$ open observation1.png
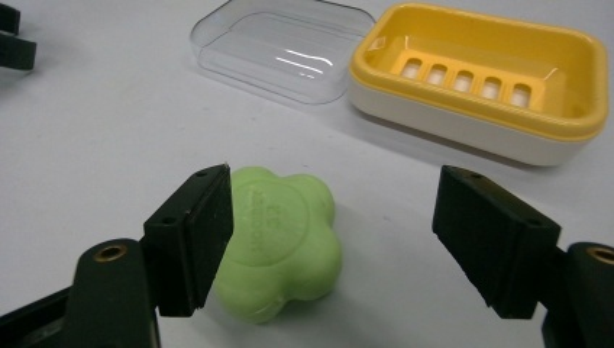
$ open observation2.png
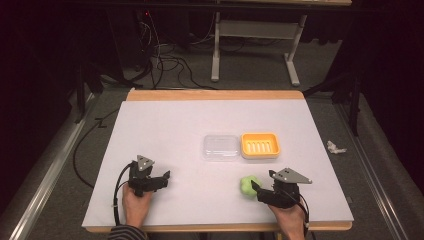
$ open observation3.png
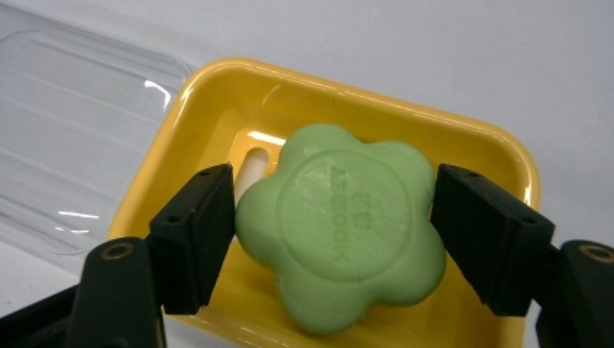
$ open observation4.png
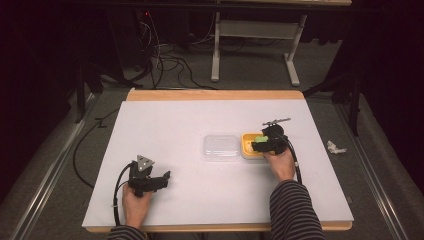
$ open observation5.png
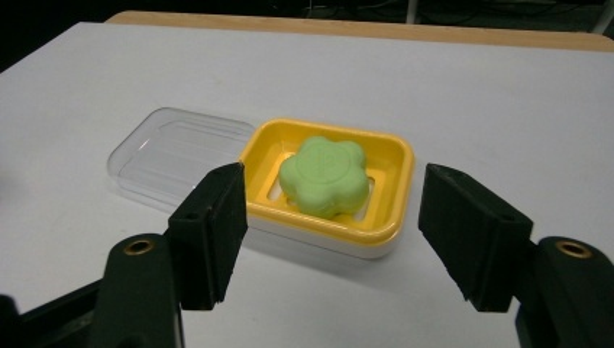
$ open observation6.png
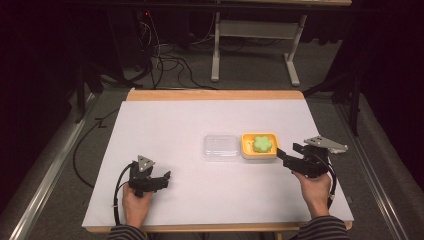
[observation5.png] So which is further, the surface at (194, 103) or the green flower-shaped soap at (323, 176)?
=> The surface at (194, 103)
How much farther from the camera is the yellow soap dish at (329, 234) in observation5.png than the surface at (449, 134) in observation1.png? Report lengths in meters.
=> 0.027 m
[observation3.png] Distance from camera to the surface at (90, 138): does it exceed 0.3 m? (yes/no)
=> No
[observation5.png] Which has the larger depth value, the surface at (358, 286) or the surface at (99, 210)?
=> The surface at (99, 210)
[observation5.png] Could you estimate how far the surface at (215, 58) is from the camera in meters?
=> Roughly 0.416 m
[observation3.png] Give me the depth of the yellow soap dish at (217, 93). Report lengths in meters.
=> Roughly 0.124 m
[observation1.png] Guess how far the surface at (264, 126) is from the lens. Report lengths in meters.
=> Roughly 0.204 m
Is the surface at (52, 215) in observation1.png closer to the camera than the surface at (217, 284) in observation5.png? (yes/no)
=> No
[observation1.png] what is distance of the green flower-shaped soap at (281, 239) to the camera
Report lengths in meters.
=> Roughly 0.117 m
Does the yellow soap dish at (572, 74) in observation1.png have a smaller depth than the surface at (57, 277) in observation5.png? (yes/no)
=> Yes
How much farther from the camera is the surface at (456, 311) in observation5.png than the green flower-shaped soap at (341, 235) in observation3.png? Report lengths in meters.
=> 0.105 m
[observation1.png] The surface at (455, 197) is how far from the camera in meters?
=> Roughly 0.090 m
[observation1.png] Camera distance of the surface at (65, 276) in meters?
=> Roughly 0.151 m
